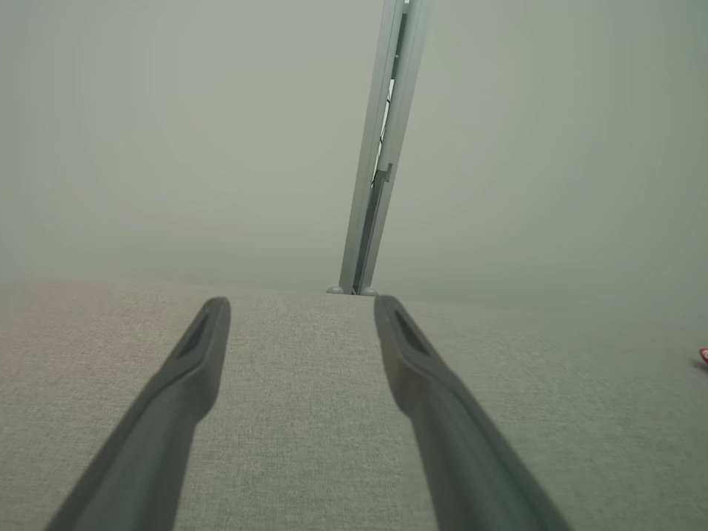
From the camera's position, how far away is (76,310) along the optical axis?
1.096ft

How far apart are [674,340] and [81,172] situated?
0.938 metres

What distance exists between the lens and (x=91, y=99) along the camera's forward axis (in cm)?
55.2

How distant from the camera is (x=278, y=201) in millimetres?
667

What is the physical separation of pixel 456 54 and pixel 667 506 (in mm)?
643

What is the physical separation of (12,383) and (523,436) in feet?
1.257

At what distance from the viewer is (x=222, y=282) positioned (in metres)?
0.706

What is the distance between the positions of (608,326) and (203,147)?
66.6 cm

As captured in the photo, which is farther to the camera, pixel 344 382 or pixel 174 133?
pixel 174 133

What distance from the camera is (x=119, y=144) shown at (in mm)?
585

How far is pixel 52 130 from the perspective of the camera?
0.556 m

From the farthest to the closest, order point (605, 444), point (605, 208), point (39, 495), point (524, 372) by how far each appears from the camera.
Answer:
point (605, 208), point (524, 372), point (605, 444), point (39, 495)

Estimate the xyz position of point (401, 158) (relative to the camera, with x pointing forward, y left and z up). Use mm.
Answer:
(683, -84, 195)

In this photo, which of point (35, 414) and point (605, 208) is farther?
point (605, 208)

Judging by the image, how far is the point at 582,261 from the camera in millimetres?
806

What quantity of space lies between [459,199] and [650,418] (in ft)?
1.573

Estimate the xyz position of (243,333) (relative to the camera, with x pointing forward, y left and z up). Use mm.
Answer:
(338, 107, -66)

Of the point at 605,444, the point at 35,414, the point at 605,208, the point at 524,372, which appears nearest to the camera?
the point at 35,414

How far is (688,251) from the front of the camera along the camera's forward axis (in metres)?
0.826

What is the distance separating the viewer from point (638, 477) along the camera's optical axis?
26.1cm

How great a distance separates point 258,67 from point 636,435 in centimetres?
65.9

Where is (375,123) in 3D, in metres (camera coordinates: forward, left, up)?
(0.655, -0.035, 0.249)
